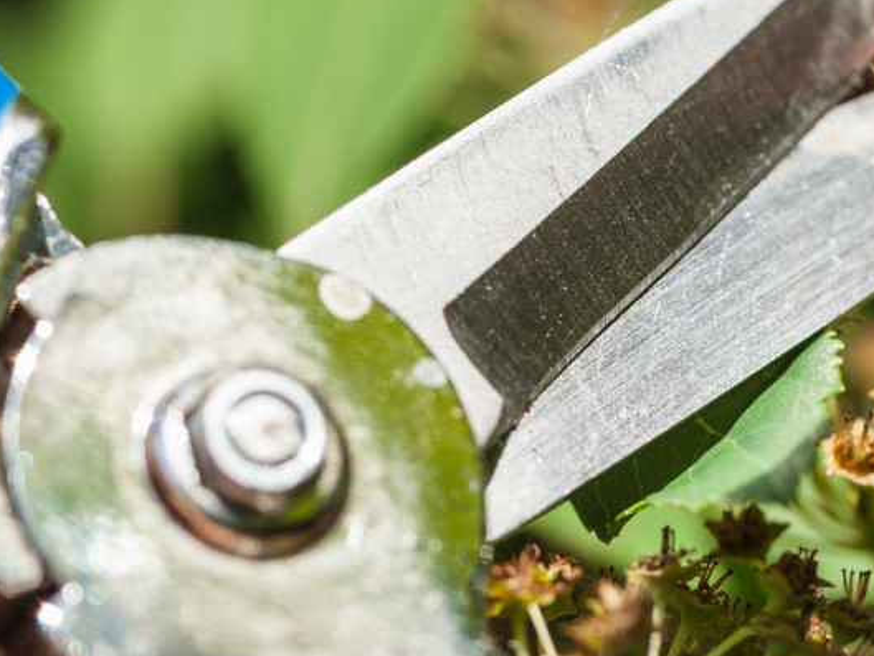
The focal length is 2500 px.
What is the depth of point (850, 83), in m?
0.174
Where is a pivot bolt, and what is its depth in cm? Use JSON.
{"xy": [248, 460], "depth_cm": 15.1}
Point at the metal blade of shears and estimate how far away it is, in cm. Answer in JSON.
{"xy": [651, 141], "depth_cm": 16.7}
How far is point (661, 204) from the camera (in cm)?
16.7
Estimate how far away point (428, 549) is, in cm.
15.5
